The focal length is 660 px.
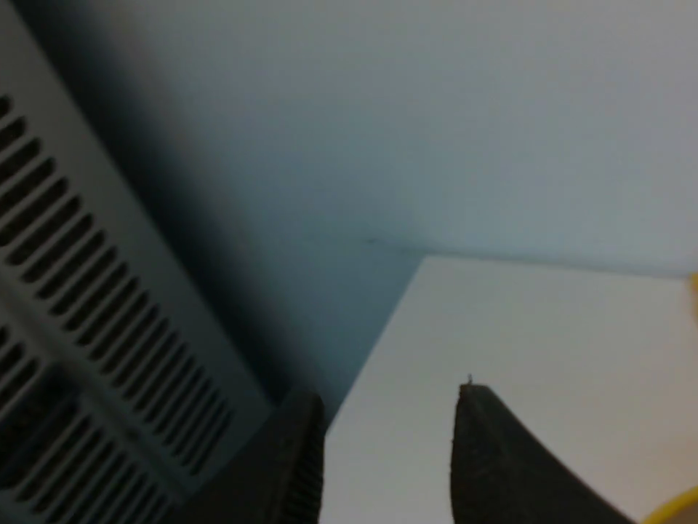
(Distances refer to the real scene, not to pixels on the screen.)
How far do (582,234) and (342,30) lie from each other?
252mm

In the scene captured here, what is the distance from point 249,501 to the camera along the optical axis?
0.078 meters

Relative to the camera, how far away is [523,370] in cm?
46.9

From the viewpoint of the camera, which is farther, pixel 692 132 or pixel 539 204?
pixel 539 204

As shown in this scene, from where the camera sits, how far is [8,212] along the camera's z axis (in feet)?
1.804

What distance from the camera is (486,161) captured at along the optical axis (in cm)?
53.0

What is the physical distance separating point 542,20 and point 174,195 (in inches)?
20.21

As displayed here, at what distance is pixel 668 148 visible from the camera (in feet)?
1.458

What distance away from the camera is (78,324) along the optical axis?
612mm

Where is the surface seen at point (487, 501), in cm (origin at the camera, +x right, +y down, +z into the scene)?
(1.9, 3.3, 8.9)

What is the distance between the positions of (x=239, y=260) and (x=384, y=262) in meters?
0.233

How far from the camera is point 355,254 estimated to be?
27.47 inches

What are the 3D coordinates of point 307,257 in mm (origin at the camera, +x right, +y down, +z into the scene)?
(-47, -5, 749)

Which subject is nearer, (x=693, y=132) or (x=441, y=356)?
(x=693, y=132)

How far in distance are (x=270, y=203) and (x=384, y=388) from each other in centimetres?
29.4

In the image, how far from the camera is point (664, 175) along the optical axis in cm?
45.9

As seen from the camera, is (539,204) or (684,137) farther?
(539,204)

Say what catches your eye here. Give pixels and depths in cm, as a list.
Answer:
- slanted grey slotted panel (17,290): 55.8 cm
